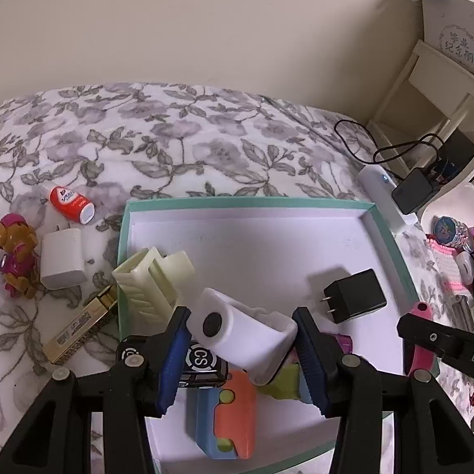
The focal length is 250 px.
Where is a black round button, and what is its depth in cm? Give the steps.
Position in the image: (212, 324)
Edges: (206, 336), (218, 312)
Size in the image = sqrt((218 - 206)**2 + (336 - 312)**2) = 27 px
Real size ~ 1.0 cm
Depth = focal length * real size / size in the image = 250 * 1.0 / 27 = 9.3 cm
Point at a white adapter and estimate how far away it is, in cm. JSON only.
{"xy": [62, 264], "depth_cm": 16.5}
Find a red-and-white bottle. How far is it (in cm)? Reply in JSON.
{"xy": [70, 205], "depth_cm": 20.0}
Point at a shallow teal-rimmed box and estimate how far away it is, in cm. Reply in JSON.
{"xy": [385, 229], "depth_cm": 28.1}
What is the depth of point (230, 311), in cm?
9.2
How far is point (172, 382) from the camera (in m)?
0.079
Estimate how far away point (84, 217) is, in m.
0.210
